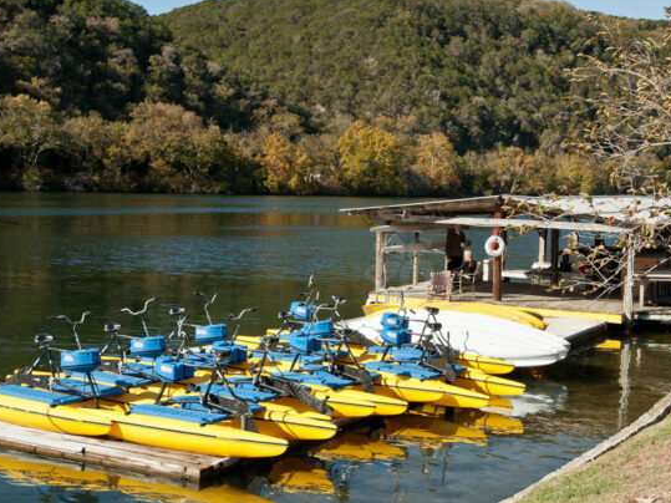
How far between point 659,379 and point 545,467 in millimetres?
8383

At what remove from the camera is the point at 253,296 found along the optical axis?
117ft

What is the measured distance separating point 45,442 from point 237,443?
145 inches

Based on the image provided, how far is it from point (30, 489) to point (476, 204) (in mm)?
19172

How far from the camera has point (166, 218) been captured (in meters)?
73.3

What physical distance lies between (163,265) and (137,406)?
28.8m

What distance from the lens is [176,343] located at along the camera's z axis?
23.9 metres

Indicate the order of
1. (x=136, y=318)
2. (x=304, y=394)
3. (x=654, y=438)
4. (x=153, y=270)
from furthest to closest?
1. (x=153, y=270)
2. (x=136, y=318)
3. (x=304, y=394)
4. (x=654, y=438)

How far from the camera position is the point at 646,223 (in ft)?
26.0

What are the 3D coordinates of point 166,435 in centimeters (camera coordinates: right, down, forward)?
(-291, 318, 1490)

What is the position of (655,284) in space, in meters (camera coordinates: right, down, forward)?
(11.39, 1.18, 29.42)

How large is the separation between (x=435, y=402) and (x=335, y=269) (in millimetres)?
27996

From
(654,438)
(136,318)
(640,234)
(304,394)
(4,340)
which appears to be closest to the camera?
(640,234)

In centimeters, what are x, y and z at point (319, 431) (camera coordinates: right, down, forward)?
(-29, 332, 1565)

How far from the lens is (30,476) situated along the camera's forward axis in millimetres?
14859

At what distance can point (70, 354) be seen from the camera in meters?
16.5

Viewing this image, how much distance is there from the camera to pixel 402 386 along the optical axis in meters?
18.4

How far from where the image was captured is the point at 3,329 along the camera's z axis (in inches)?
1071

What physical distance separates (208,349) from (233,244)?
122 ft

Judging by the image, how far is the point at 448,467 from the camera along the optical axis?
15.3m

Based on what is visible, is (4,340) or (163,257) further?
(163,257)

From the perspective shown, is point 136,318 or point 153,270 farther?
point 153,270

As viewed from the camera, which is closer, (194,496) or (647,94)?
(647,94)
